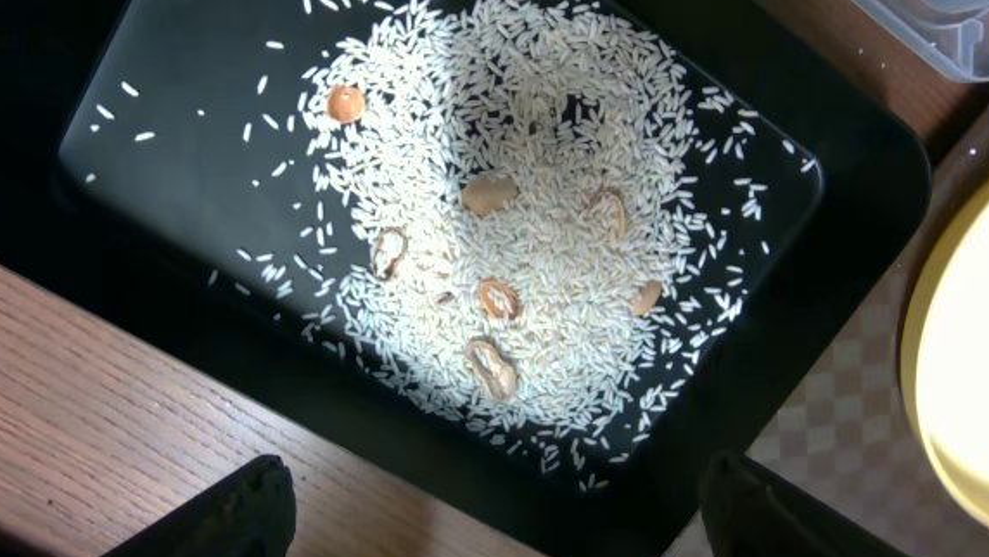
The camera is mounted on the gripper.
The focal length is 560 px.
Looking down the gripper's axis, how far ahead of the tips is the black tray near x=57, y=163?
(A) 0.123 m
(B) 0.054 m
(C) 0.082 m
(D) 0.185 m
(A)
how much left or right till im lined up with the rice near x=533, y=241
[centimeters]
Right: 1.5 cm.
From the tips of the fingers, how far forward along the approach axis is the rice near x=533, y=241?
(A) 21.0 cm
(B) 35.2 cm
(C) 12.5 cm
(C)
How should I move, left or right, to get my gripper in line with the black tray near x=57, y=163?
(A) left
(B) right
(A)
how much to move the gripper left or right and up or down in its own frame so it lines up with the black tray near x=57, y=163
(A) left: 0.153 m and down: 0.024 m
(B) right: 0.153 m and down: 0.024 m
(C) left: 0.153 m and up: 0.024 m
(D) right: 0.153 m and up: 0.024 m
(C)
